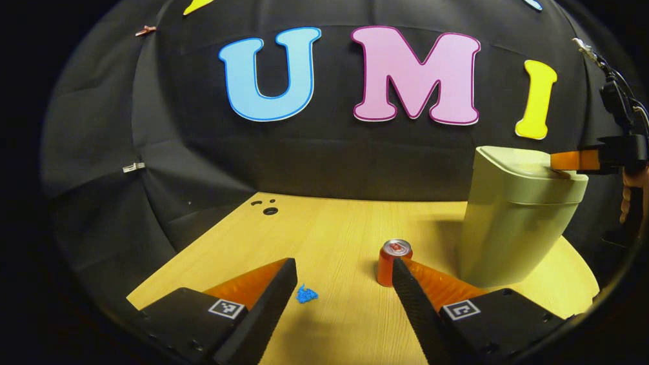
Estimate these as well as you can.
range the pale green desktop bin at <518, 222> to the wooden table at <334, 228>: 19 inches.
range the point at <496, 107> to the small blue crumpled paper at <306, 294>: 28 inches.
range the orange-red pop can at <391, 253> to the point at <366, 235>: 9 inches.
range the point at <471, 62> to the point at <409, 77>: 8 inches.
